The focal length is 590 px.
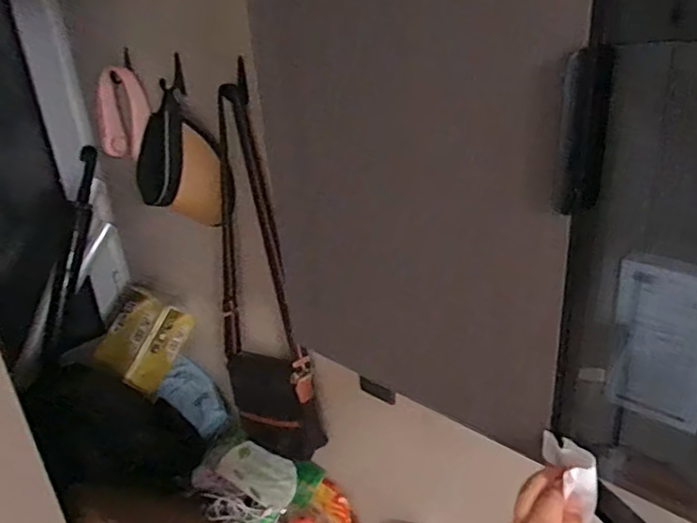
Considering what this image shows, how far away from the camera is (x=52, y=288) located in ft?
5.290

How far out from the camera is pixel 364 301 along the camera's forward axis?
126.6 cm

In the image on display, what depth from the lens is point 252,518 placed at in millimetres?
1425

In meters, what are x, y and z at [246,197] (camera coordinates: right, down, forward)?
(-0.202, -0.128, 1.204)

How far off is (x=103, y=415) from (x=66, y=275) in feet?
1.342

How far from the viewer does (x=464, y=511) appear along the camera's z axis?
56.63 inches

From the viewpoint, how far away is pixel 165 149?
3.937 ft

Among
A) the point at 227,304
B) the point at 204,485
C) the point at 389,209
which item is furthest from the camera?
the point at 204,485

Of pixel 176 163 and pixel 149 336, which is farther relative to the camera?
pixel 149 336

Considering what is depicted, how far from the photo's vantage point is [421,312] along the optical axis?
50.36 inches

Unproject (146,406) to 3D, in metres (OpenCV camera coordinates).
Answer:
(-0.501, 0.361, 1.521)

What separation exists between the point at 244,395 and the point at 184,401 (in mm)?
210

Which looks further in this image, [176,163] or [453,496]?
[453,496]

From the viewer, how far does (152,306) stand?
154.3 centimetres

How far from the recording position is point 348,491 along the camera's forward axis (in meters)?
1.428

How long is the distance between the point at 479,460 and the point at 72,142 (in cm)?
135.3

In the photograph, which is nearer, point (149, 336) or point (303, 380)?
point (303, 380)

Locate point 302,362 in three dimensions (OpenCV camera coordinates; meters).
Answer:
(-0.097, 0.215, 1.273)

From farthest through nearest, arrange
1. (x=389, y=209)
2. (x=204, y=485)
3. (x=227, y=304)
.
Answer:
(x=204, y=485)
(x=227, y=304)
(x=389, y=209)

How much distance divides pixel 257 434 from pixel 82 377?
436 mm

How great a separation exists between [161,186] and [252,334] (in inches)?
15.65

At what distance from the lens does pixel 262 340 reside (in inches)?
56.66

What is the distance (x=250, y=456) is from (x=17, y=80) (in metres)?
1.076
